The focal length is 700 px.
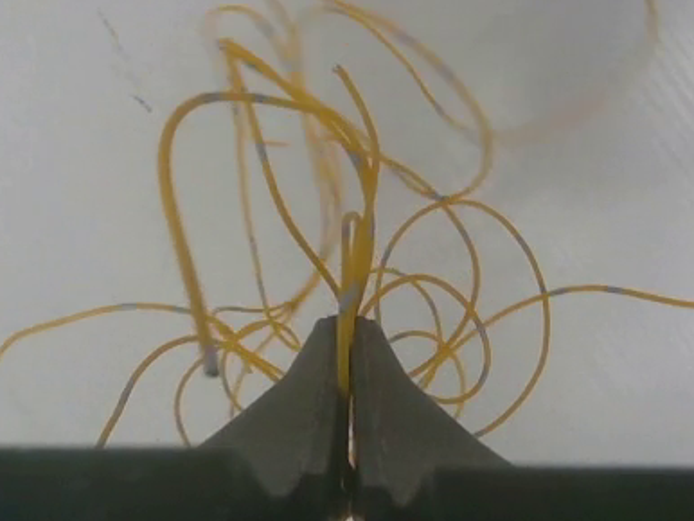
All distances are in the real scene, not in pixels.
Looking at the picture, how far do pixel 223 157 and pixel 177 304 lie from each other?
9.5 cm

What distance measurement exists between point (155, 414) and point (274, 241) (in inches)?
5.74

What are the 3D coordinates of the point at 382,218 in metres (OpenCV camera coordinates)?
(0.018, -0.022, 0.358)

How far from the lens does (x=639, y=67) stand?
30.2cm

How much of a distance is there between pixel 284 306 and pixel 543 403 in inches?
5.77

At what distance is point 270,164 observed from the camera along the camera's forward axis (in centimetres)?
37.2

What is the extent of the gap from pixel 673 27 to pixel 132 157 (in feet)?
0.94

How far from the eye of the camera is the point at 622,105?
0.31 meters

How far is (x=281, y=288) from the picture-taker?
15.28 inches

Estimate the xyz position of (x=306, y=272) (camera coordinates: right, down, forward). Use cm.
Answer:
(-2.2, 0.5, 38.0)

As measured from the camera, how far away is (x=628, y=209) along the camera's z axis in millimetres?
318

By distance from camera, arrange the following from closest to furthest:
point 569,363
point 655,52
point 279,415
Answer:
point 279,415 → point 655,52 → point 569,363

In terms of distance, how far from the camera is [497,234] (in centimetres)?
34.1

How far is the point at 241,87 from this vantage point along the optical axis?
1.203ft

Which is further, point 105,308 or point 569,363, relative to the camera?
point 105,308

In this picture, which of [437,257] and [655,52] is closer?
[655,52]

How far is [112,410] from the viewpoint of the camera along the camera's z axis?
45.1 cm

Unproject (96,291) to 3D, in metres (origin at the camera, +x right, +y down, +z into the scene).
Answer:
(-0.155, 0.019, 0.432)

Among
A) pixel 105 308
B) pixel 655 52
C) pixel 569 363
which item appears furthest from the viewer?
pixel 105 308

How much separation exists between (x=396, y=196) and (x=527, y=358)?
0.344ft

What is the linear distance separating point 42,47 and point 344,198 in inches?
7.89

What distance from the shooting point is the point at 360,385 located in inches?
4.05

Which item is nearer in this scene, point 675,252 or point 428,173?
point 675,252
